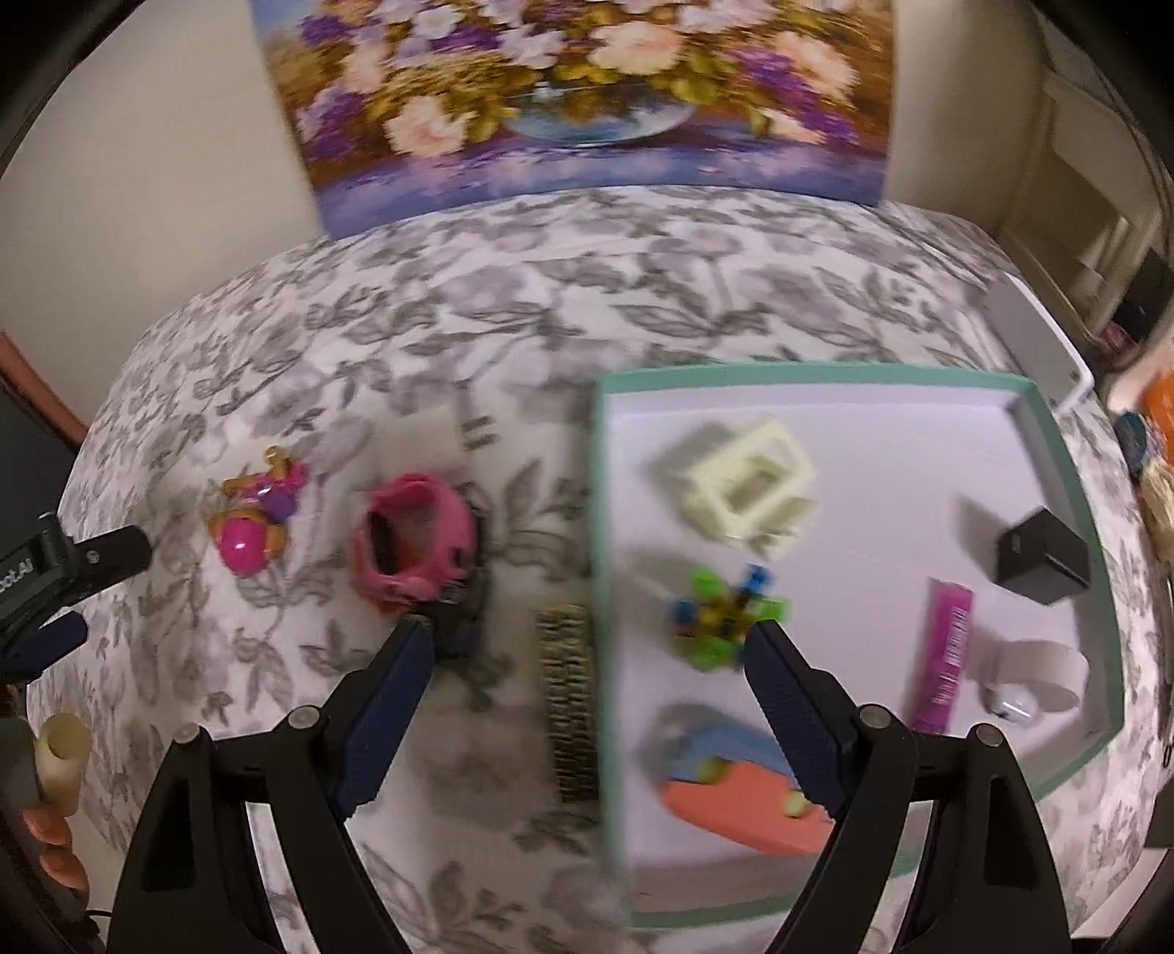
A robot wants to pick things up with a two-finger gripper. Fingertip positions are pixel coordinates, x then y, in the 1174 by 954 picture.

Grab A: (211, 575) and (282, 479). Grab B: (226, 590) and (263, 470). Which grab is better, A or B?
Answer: B

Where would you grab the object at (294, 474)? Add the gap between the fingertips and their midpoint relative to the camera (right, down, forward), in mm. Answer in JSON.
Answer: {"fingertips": [[229, 507], [293, 522]], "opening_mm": 72, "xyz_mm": [-198, 6, 222]}

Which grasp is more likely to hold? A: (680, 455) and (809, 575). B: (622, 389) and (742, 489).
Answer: A

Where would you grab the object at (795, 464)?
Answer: [[680, 464], [820, 537]]

